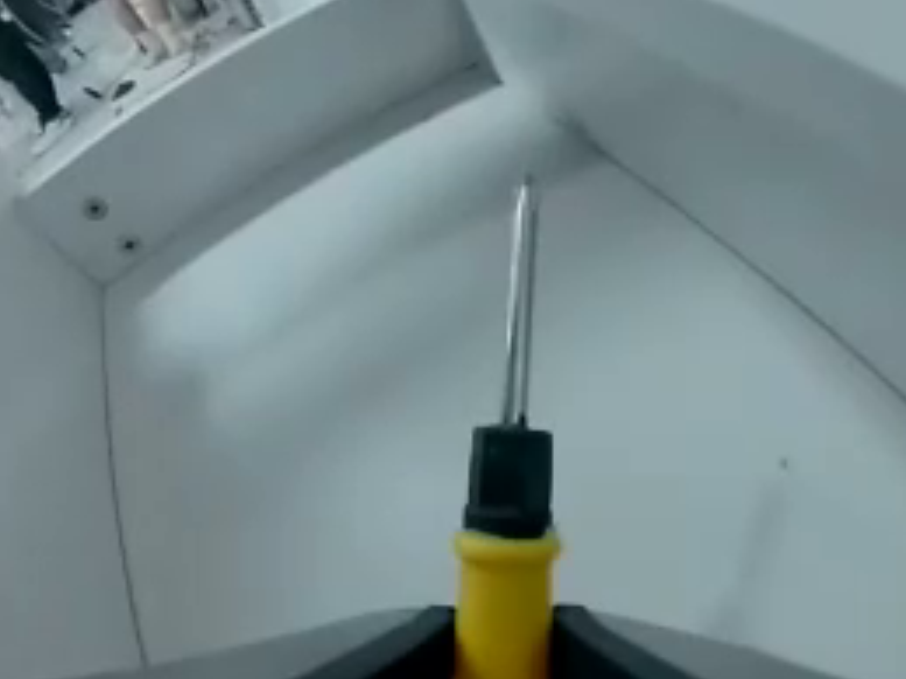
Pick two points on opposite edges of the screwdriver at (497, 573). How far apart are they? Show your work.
True size: about 1.7 cm
Endpoints: (459, 572), (549, 575)
Size in pixels = sqrt((549 - 459)^2 + (575 - 572)^2) = 90 px
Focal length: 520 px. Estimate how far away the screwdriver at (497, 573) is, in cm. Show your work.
Depth = focal length * true size / size in pixels = 520 * 1.7 / 90 = 9.8 cm
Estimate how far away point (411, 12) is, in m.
0.291
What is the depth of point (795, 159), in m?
0.148
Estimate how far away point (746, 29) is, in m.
0.070
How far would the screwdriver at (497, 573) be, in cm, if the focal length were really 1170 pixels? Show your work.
Depth = focal length * true size / size in pixels = 1170 * 1.7 / 90 = 22.1 cm
